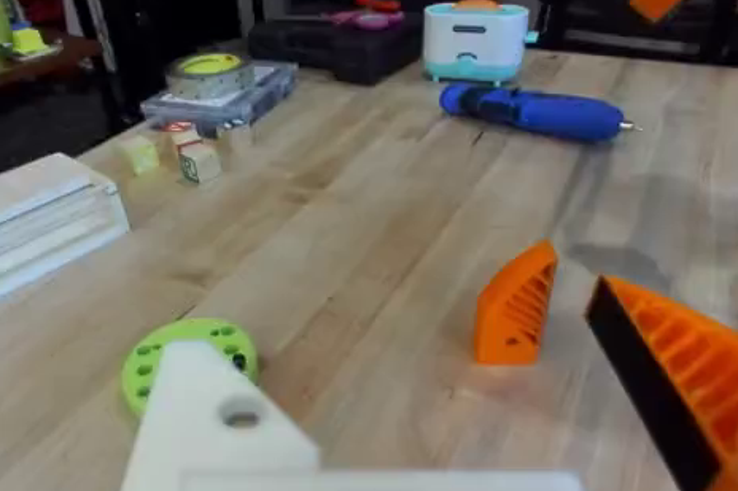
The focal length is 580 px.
### Quick check: width of the blue screwdriver at <533, 110>? (in centimetres) Roughly is fine.
4 cm

### How long is the blue screwdriver at <533, 110>? (in centimetres) Roughly is fine.
21 cm

### Estimate depth: the blue screwdriver at <533, 110>. (in centimetres) Roughly is fine.
64 cm

